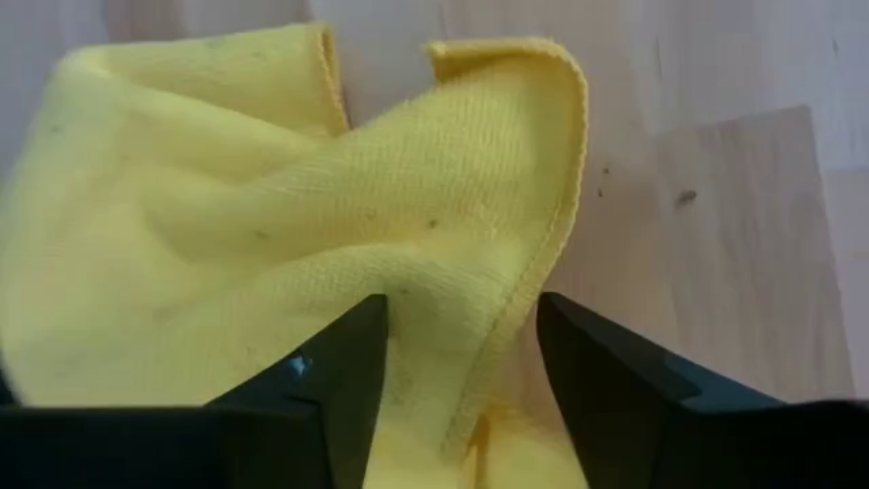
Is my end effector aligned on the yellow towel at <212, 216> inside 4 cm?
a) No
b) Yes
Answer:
a) No
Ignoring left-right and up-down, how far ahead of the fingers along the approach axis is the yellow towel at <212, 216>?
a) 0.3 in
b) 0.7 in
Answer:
b) 0.7 in
